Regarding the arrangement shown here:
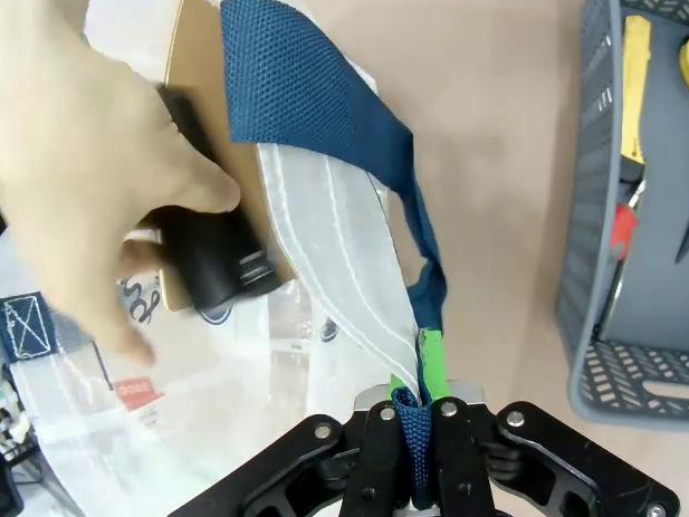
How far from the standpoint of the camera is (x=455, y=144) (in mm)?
313

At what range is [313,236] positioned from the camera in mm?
97

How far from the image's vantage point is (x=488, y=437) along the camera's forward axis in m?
0.094

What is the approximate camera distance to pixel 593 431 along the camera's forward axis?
0.282 meters

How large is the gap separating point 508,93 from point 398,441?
11.61 inches

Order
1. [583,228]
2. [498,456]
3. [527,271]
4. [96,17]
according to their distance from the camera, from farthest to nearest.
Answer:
1. [96,17]
2. [527,271]
3. [583,228]
4. [498,456]

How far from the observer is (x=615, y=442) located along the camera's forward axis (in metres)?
0.274

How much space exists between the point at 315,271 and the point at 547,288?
258 mm

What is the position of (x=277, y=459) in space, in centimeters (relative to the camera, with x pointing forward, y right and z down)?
(8.9, -1.6, 4.8)

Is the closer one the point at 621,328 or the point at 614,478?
the point at 614,478

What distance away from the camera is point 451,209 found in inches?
12.52

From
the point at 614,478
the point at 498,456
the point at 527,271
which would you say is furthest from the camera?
the point at 527,271

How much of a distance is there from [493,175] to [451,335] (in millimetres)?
133

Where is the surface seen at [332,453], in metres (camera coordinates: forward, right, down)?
(0.094, -0.003, 0.049)

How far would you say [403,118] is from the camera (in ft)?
1.072

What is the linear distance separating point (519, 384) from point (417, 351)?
9.14 inches

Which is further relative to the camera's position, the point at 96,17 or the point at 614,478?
the point at 96,17

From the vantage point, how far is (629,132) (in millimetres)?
234

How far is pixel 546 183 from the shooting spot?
0.289m

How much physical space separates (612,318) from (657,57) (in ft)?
0.749

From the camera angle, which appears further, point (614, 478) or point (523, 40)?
point (523, 40)

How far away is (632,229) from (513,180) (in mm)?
103

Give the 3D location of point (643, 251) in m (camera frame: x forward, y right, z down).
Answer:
(0.263, 0.237, -0.007)
